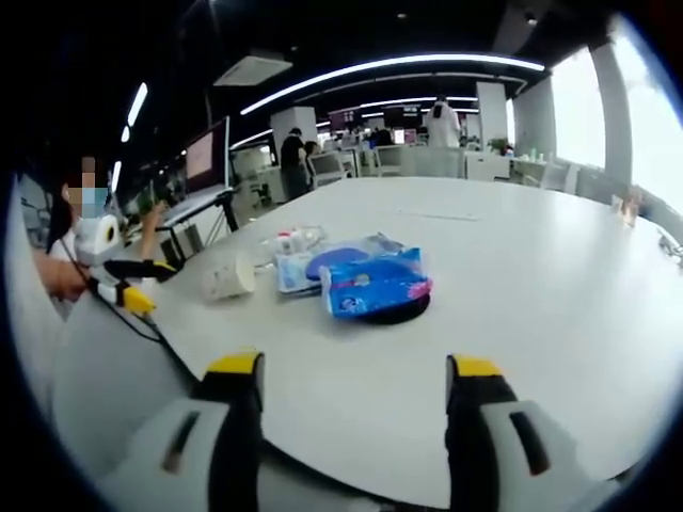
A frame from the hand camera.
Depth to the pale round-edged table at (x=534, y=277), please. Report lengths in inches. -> 10.9 inches.
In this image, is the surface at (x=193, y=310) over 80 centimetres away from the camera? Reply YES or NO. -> NO.
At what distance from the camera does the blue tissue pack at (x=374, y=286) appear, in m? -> 0.276 metres.
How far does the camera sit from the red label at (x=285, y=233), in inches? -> 16.8 inches.
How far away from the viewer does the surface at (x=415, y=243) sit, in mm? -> 433 millimetres.
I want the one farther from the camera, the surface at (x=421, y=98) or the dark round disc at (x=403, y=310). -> The surface at (x=421, y=98).
